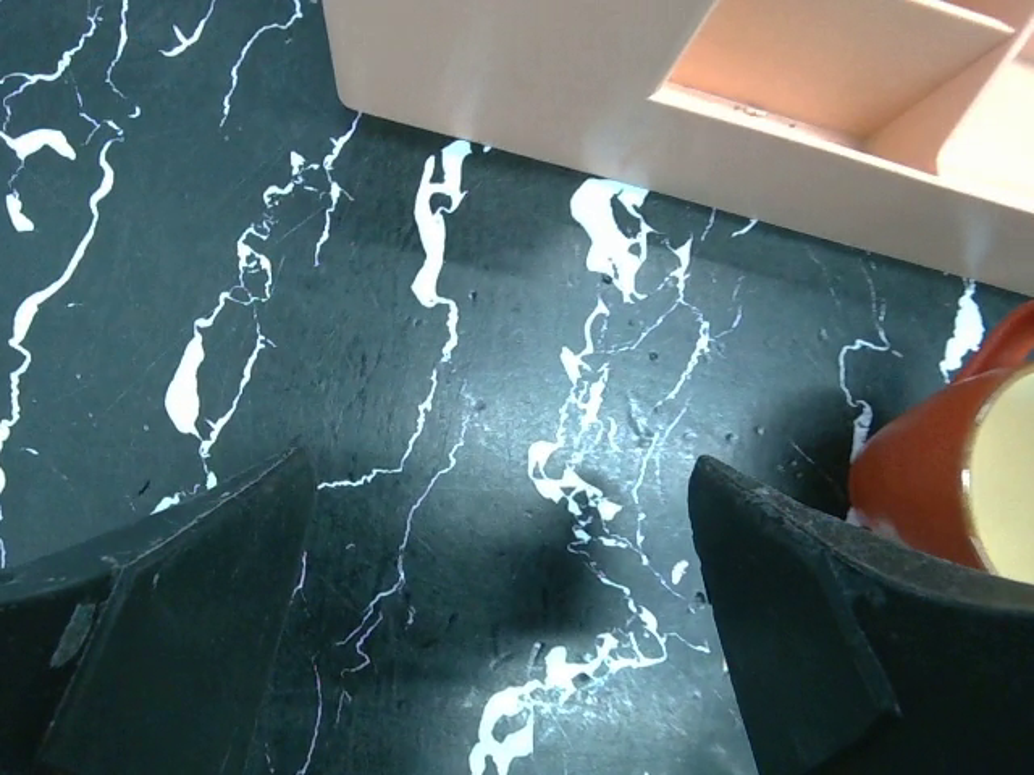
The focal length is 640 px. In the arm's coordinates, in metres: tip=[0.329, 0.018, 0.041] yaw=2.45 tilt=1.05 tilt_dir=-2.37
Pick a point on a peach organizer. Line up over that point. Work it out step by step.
Peach organizer: at (866, 125)
Going straight down, the gripper lands at: (480, 476)
Offset right in the image ≈ 0.114 m
Offset up in the image ≈ 0.104 m
Image right, in the arm's axes = (cos(yaw), sin(yaw)) = (cos(2.45), sin(2.45)) = (-0.770, 0.638)
Image up, in the arm's axes = (-sin(yaw), cos(yaw)) = (-0.638, -0.770)
Move = offset right × image right + offset up × image up = 0.114 × (-0.770, 0.638) + 0.104 × (-0.638, -0.770) = (-0.154, -0.007) m
Target = tip + move = (0.329, 0.018) + (-0.154, -0.007) = (0.175, 0.011) m
Distance to move = √((-0.154)² + (-0.007)²) = 0.154 m
Lined up to begin with (within 0.02 m)? 0.154 ≥ 0.02, so no
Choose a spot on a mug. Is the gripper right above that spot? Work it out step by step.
Mug: at (942, 483)
Going straight down, the gripper lands at: (480, 476)
Offset right in the image ≈ 0.101 m
Offset up in the image ≈ -0.003 m
Image right, in the arm's axes = (cos(yaw), sin(yaw)) = (cos(2.45), sin(2.45)) = (-0.770, 0.638)
Image up, in the arm's axes = (-sin(yaw), cos(yaw)) = (-0.638, -0.770)
Move = offset right × image right + offset up × image up = 0.101 × (-0.770, 0.638) + (-0.003) × (-0.638, -0.770) = (-0.076, 0.067) m
Target = tip + move = (0.329, 0.018) + (-0.076, 0.067) = (0.253, 0.085) m
Distance to move = √((-0.076)² + 0.067²) = 0.101 m
Lined up (within 0.02 m)? 0.101 ≥ 0.02, so no
